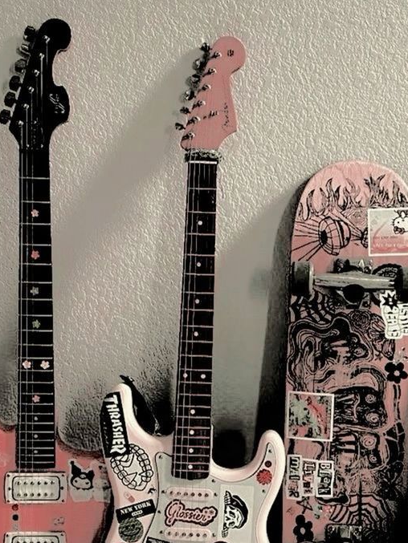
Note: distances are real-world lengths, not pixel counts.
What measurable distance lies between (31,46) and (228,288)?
650 mm

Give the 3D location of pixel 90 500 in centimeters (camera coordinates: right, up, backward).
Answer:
(-24, -48, -141)

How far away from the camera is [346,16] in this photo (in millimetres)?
1451

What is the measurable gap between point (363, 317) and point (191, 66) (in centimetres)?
65

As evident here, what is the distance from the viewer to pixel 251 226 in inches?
59.0

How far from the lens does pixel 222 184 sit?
150 cm

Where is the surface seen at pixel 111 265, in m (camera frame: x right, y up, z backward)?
(-0.21, 0.01, -1.53)

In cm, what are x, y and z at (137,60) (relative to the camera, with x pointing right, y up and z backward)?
(-14, 45, -150)

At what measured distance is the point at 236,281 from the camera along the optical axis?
1507mm

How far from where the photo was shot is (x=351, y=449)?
4.59 ft

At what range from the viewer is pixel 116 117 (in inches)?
59.7

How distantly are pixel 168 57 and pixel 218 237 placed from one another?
0.40m

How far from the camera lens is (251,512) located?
131 centimetres

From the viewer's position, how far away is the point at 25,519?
141 centimetres

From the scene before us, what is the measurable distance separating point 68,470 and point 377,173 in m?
0.89

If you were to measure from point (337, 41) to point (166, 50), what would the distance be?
36 cm

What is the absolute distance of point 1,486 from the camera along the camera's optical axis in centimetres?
141

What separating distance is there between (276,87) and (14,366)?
2.79 ft
